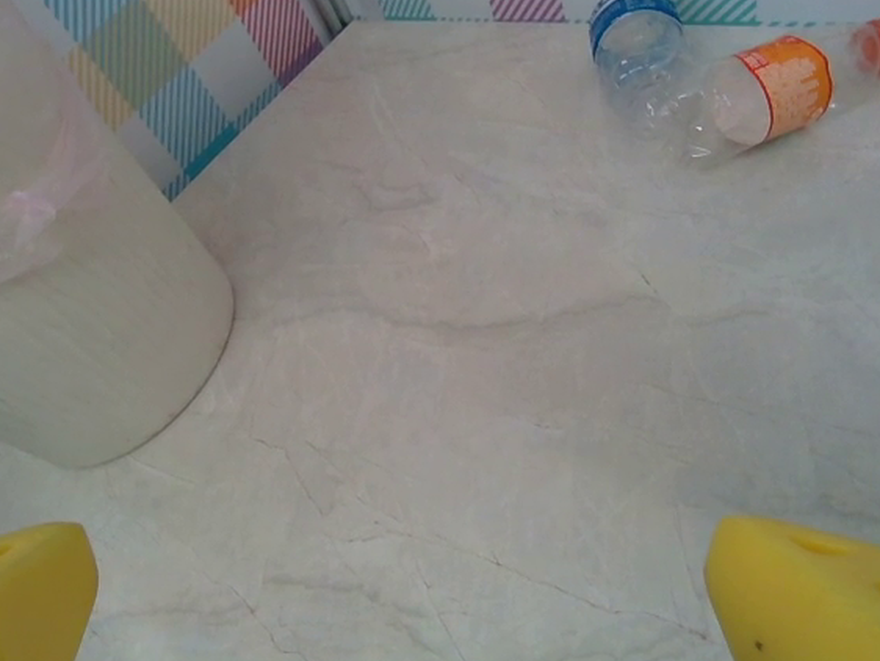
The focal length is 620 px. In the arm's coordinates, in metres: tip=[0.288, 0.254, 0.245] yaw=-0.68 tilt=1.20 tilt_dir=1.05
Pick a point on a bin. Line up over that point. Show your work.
Bin: pixel (50, 335)
Spot straight below the gripper: below the image
Offset right in the image ≈ -0.282 m
Offset up in the image ≈ 0.214 m
Image right, in the arm's axes = (cos(yaw), sin(yaw)) = (cos(-0.68), sin(-0.68)) = (0.778, -0.629)
Image up, in the arm's axes = (-sin(yaw), cos(yaw)) = (0.629, 0.778)
Move = offset right × image right + offset up × image up = -0.282 × (0.778, -0.629) + 0.214 × (0.629, 0.778) = (-0.085, 0.344) m
Goal = tip + move = (0.288, 0.254) + (-0.085, 0.344) = (0.203, 0.598) m
Length of the move = √((-0.085)² + 0.344²) = 0.354 m
Lined up before the move (within 0.02 m)? 0.354 ≥ 0.02, so no
